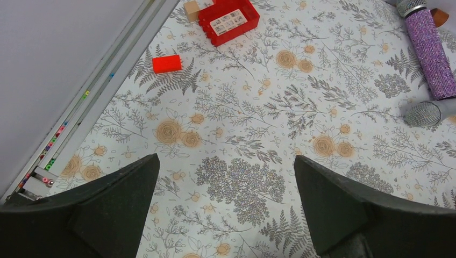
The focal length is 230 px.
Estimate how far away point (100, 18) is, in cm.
41.4
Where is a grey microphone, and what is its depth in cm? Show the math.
Location: (429, 112)
Edges: (429, 101), (432, 126)
Size in the image = √((432 - 429)² + (126 - 101)²) = 25 px
True size ≈ 4.5 cm
Depth = focal length × true size / size in the image = 230 × 4.5 / 25 = 41.4 cm
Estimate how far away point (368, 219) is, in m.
0.07
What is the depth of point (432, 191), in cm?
41.9
